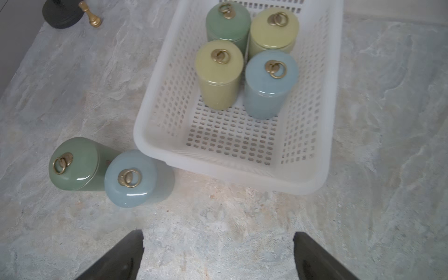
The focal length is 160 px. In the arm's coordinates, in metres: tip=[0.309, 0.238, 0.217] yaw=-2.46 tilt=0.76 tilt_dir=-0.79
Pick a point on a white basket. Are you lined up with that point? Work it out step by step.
White basket: at (230, 174)
Going straight down, the gripper lands at: (229, 211)
Error right in the picture ≈ 0.005 m
Error up in the picture ≈ 0.050 m
Picture right, in the arm's axes = (cos(yaw), sin(yaw)) = (cos(-2.46), sin(-2.46)) = (-0.777, -0.630)
Picture up, in the arm's axes = (-sin(yaw), cos(yaw)) = (0.630, -0.777)
Move = error right × picture right + error up × picture up = 0.005 × (-0.777, -0.630) + 0.050 × (0.630, -0.777) = (0.028, -0.042) m
Target = tip + move = (0.309, 0.238) + (0.028, -0.042) = (0.337, 0.196) m
Length of the move = √(0.028² + (-0.042)²) = 0.050 m
Lined up (within 0.02 m)? 0.050 ≥ 0.02, so no
